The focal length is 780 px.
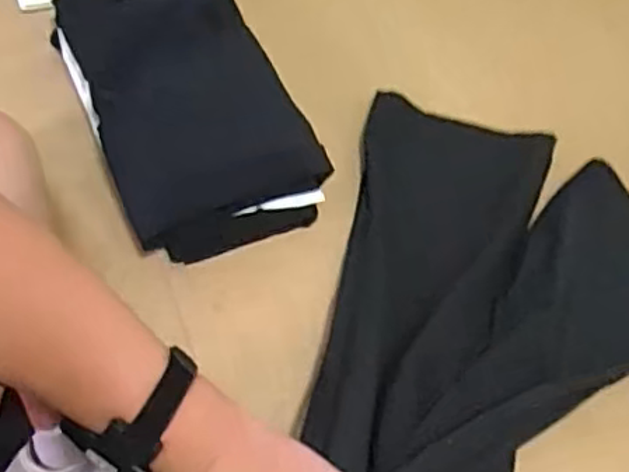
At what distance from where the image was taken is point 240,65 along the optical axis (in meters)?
0.770

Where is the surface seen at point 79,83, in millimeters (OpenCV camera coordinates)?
(-239, -154, 772)

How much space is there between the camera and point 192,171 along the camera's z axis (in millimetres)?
711

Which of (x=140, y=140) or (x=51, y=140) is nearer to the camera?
(x=140, y=140)

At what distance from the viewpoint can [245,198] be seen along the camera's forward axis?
2.359ft

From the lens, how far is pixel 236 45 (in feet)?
2.575

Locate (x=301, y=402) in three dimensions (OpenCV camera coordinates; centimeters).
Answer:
(-1.3, 15.3, 71.1)

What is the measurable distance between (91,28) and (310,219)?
0.966 ft

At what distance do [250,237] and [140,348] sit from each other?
0.318m

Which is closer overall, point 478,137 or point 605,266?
point 605,266

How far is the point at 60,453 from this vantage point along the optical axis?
0.968 metres

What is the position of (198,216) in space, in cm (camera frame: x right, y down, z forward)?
(-10.8, -1.8, 70.8)

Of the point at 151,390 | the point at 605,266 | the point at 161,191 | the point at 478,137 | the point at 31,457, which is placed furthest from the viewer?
the point at 31,457

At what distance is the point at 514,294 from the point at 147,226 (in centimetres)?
34.7

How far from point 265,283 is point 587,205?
1.096ft

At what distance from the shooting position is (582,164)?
0.848m

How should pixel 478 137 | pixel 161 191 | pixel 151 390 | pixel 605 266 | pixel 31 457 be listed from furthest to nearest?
1. pixel 31 457
2. pixel 478 137
3. pixel 605 266
4. pixel 161 191
5. pixel 151 390

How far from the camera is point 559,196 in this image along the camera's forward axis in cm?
81.4

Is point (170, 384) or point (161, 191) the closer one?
point (170, 384)

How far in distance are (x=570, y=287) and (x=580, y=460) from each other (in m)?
0.162

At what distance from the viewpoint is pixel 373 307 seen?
74.3cm

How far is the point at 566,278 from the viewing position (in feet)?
2.493

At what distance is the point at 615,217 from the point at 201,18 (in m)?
0.467
